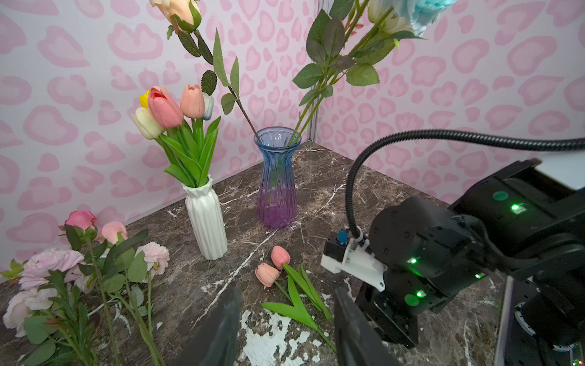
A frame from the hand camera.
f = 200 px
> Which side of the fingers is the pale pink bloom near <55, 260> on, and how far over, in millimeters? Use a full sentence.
The TCP must translate sideways to align with the pale pink bloom near <55, 260>, by 369 mm to the left.
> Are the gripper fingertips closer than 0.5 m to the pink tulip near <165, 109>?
Yes
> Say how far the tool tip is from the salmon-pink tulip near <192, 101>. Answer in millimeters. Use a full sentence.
Right now, the salmon-pink tulip near <192, 101> is 285 mm from the gripper tips.
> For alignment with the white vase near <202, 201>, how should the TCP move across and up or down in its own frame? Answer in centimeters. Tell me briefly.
Shift 15.0 cm to the left and 10.6 cm down.
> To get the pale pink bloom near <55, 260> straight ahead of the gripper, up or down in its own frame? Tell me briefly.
The gripper should go down.
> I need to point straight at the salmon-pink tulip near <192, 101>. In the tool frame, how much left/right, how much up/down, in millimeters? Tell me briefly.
You'd move 133 mm to the left and 53 mm up.
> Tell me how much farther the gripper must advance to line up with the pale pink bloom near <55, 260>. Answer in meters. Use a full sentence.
Only counting the approach direction, the pale pink bloom near <55, 260> is forward of the fingertip plane by 0.178 m.
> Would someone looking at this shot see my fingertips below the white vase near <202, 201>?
Yes.
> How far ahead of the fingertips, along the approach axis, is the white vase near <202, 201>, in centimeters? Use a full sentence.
For the fingertips to be even with the white vase near <202, 201>, the arm must advance 25.1 cm.
